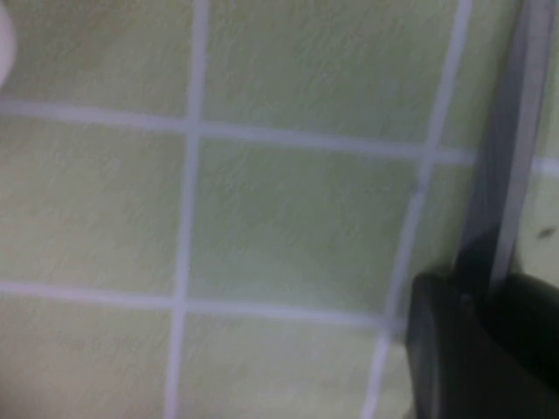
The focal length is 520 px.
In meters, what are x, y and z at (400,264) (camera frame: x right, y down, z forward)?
(0.031, 0.012, 0.127)

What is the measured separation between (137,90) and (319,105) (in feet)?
0.130

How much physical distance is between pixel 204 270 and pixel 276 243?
0.019 m

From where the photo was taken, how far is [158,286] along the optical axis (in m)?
0.133

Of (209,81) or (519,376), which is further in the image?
(209,81)

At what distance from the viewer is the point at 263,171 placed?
12.1 cm

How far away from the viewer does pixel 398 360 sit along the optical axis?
0.137m

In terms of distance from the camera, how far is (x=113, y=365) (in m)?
0.143

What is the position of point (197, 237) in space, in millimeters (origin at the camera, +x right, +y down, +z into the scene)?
(-18, 5, 128)

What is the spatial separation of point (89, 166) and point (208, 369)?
6.2cm

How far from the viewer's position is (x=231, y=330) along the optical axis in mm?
137

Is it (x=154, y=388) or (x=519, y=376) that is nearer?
(x=519, y=376)

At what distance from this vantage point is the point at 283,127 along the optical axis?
0.117m

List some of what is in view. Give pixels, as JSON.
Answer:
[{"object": "steel blade", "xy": [507, 175]}]

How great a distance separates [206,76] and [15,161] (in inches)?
1.94

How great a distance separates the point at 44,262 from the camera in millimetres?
132

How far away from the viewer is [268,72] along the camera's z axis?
113mm
